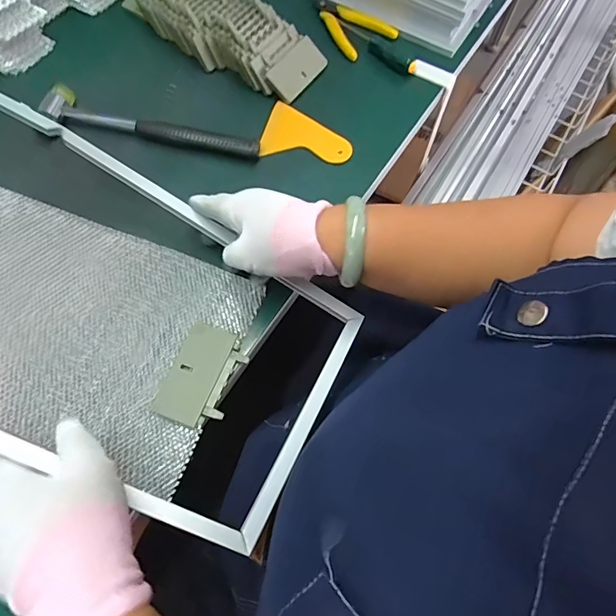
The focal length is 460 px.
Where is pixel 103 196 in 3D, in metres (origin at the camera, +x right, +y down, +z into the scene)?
(-0.216, -0.118, 0.485)

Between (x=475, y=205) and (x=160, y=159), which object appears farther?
(x=160, y=159)

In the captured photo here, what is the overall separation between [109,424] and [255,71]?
1.323 ft

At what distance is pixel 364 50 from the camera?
57.0 cm

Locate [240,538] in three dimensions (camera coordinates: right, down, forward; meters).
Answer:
(-0.046, 0.157, 0.313)

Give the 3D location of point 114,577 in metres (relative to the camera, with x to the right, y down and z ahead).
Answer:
(-0.103, 0.143, 0.244)

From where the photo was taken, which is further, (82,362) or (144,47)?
(144,47)

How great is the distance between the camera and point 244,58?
51.4 centimetres

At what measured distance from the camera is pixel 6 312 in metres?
0.411

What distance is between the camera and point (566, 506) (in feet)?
0.523

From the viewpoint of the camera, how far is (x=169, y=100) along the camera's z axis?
0.536 m

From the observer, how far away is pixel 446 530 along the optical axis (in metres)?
0.183

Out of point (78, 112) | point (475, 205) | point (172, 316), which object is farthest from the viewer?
point (78, 112)

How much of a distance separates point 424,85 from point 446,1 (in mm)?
95

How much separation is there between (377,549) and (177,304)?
0.291 meters

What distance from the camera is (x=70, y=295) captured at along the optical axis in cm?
42.0

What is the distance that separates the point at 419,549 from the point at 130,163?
0.469 metres

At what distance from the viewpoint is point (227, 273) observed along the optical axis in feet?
1.415

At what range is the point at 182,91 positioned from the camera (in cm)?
53.8

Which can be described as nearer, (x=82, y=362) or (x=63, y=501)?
(x=63, y=501)

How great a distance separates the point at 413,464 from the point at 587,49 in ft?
3.364

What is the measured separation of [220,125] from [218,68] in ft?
0.217

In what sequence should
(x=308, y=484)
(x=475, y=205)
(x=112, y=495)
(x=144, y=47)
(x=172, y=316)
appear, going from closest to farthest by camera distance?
(x=308, y=484) → (x=112, y=495) → (x=475, y=205) → (x=172, y=316) → (x=144, y=47)
